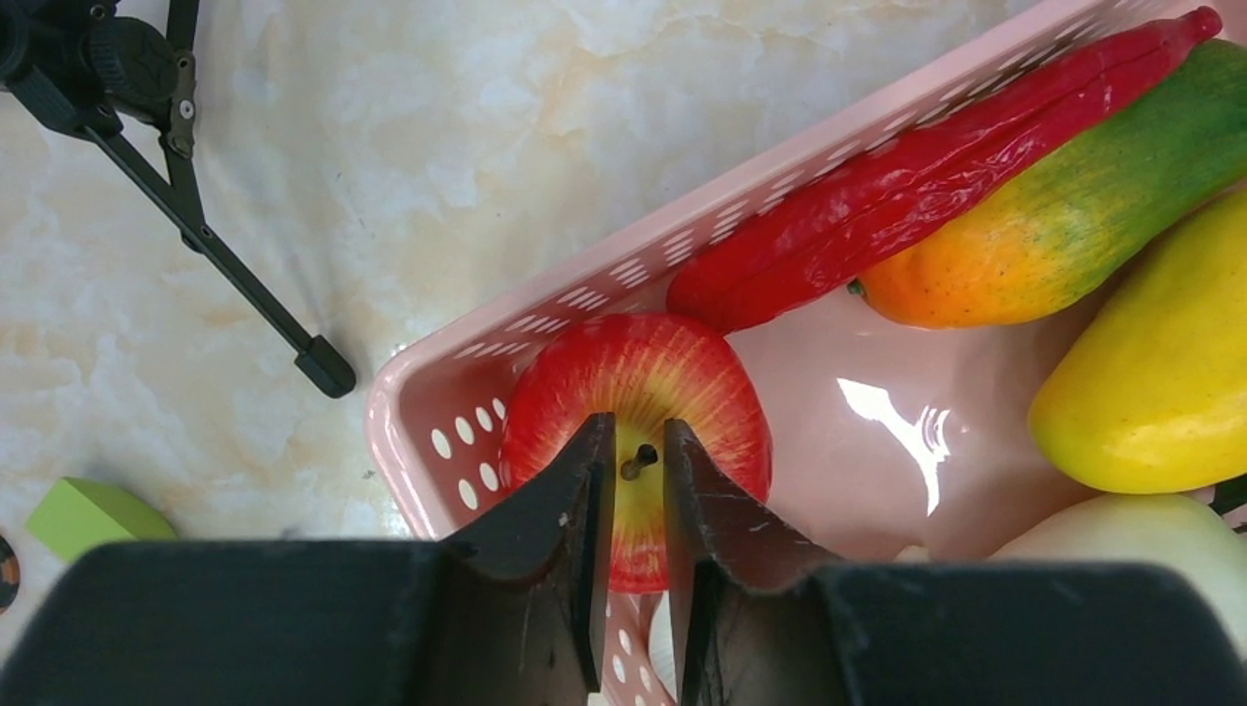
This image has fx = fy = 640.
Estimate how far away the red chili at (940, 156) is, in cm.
15.5
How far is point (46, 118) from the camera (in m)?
0.169
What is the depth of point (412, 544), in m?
0.036
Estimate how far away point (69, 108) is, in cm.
16.9
